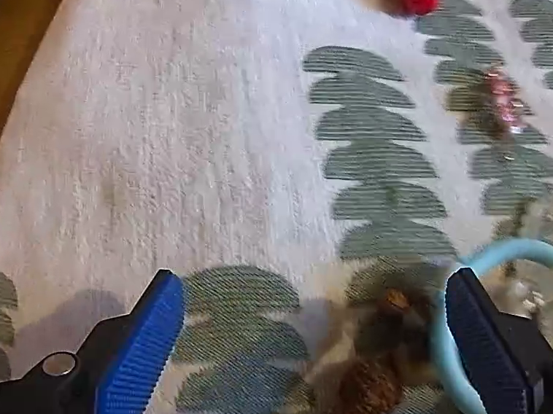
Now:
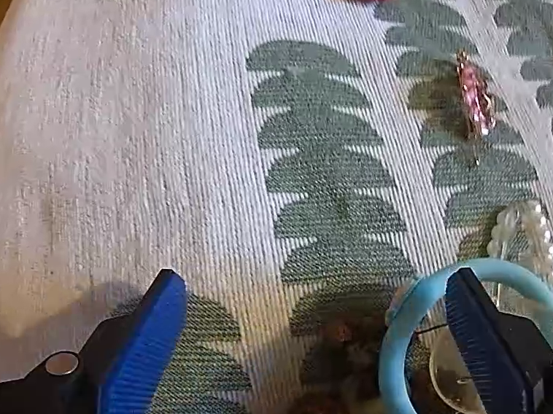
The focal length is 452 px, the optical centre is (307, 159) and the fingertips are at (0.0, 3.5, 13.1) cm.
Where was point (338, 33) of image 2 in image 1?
[383, 42]
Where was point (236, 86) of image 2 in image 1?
[294, 84]
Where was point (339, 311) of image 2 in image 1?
[390, 285]
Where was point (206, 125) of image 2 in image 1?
[268, 117]
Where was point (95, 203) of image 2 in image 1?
[159, 185]
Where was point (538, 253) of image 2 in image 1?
out of view
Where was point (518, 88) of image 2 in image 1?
[542, 95]
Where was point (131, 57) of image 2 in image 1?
[192, 54]
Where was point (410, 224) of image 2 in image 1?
[451, 210]
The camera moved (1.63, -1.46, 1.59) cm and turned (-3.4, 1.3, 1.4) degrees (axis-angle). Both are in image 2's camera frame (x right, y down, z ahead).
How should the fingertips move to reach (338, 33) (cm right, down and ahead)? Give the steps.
Match in image 1: (383, 42)
Lens distortion: small
Corrected for the turn = (383, 42) rotated by (3.4, -1.3, -1.4) degrees = (370, 12)
Disparity in x = 370 - 338 = 32 px
Pixels from centre = 370 - 307 = 63 px
Depth = (focal length * move right - pixels from centre * move ahead) / disparity = (452 * 1.63 - 63 * 1.59) / 32 = (736.76 - 100.17) / 32 = 636.59 / 32 = 19.9 cm
Right of the camera ~ 1.4 cm
Down from the camera ~ -5.7 cm
Offset = (right, down, depth) - fingertips = (1.4, -5.7, 19.9) - (0.0, 3.5, 13.1) = (1.4, -9.2, 6.8) cm
Would the fingertips close on that exact spot? no
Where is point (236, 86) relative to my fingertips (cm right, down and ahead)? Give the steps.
Match in image 1: (294, 84)
Lens distortion: small
Corrected for the turn = (294, 84) rotated by (3.4, -1.3, -1.4) degrees = (281, 57)
Disparity in x = 281 - 236 = 45 px
Pixels from centre = 281 - 307 = -26 px
Depth = (focal length * move right - pixels from centre * move ahead) / disparity = (452 * 1.63 - (-26) * 1.59) / 45 = (736.76 - (-41.34)) / 45 = 778.1 / 45 = 17.3 cm
Right of the camera = (x - centre x) * depth / focal length = (236 - 307) * 17.3 / 452 = -2.7 cm
Down from the camera = (y - centre y) * depth / focal length = (86 - 159) * 17.3 / 452 = -2.8 cm
Offset = (right, down, depth) - fingertips = (-2.7, -2.8, 17.3) - (0.0, 3.5, 13.1) = (-2.7, -6.3, 4.2) cm
Would the fingertips close on that exact spot? no
